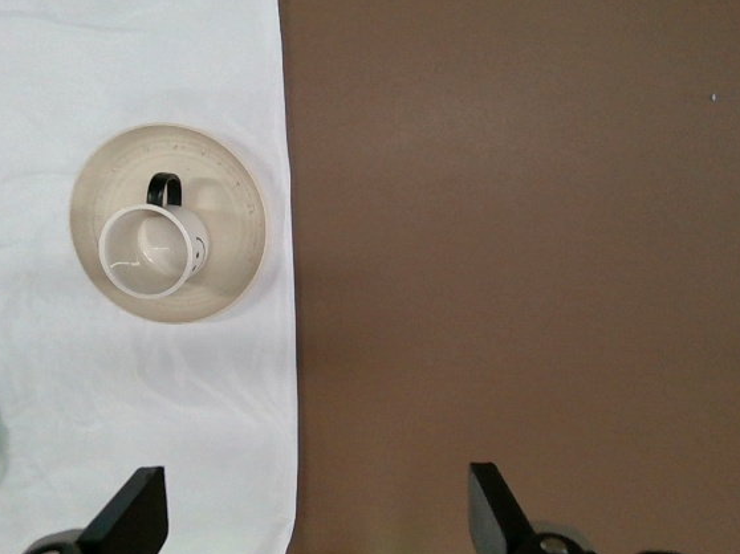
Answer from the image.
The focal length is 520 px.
The depth of the mug at (150, 252) is 59.1 centimetres.
The plate at (238, 220) and the mug at (150, 252) are 11.1 centimetres apart.
The segment joining pixel (253, 195) and pixel (252, 497) has a length of 38.6 centimetres.
Pixel (13, 37) has a depth from the camera of 55.3 centimetres.
From the lens, the plate at (238, 220) is about 58.7 centimetres away.
In this image, the depth of pixel (252, 497) is roughly 65.1 centimetres.
The distance between the lens and pixel (68, 432) is 63.2 centimetres.
